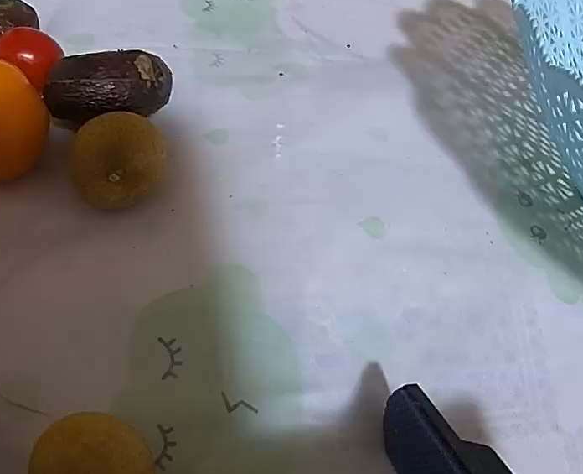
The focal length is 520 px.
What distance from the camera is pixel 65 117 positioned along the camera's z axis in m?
0.143

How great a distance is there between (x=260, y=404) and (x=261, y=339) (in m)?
0.017

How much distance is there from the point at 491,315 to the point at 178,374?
0.090m

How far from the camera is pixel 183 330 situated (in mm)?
122

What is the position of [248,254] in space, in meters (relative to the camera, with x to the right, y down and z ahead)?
(-0.012, 0.005, 0.139)

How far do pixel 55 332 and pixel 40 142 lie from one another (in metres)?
0.057

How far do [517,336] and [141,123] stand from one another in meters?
0.123

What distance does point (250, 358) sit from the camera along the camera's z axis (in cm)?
12.2

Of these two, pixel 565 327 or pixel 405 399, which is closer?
pixel 405 399

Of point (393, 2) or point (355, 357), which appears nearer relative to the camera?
point (355, 357)

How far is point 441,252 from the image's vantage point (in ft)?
0.499

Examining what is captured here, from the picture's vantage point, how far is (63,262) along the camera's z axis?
0.127 meters

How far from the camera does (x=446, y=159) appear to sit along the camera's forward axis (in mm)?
178

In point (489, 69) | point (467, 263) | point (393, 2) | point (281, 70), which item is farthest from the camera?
point (393, 2)

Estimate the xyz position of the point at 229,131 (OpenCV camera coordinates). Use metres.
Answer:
(-0.020, -0.035, 0.167)

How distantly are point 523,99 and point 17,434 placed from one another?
23.3 centimetres

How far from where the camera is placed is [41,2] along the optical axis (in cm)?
20.7

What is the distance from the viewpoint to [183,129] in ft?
0.541

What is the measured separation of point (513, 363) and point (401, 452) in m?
0.050

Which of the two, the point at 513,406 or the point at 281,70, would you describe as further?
the point at 281,70

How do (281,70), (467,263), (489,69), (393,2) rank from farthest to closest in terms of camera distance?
(393,2), (489,69), (281,70), (467,263)

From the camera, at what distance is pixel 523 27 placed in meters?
0.153

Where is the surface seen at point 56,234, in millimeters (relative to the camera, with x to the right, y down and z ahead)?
(-65, -1, 132)
